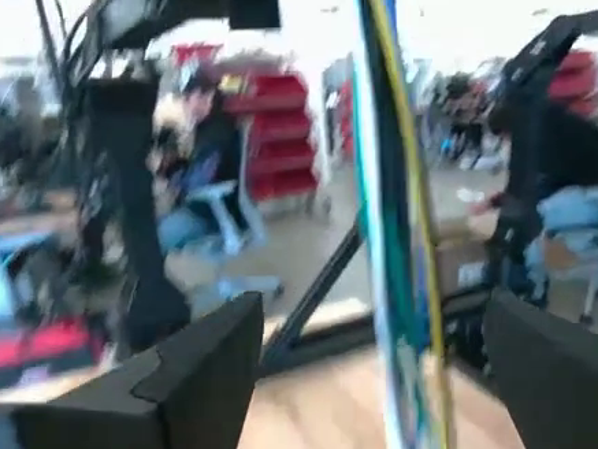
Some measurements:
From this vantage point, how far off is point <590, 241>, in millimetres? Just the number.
2076
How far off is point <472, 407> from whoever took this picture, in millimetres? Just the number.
488
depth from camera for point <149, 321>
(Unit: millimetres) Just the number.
549
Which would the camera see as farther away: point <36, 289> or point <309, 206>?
point <309, 206>
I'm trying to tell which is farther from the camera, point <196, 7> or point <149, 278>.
point <149, 278>
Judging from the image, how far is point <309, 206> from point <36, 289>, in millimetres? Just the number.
2811
